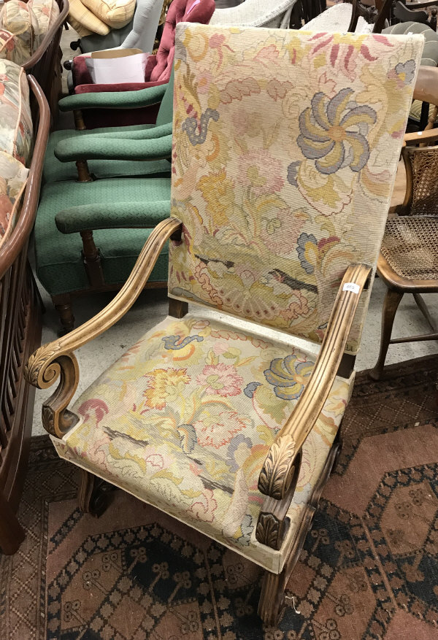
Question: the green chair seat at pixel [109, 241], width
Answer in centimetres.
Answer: 49.5 cm

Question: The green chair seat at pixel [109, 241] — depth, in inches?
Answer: 73.3 in

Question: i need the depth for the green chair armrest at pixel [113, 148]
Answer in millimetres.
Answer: 1917 mm

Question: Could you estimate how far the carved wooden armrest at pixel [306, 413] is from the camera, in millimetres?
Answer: 1038 mm

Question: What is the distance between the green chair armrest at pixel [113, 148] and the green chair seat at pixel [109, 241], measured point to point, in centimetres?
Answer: 31.6 cm

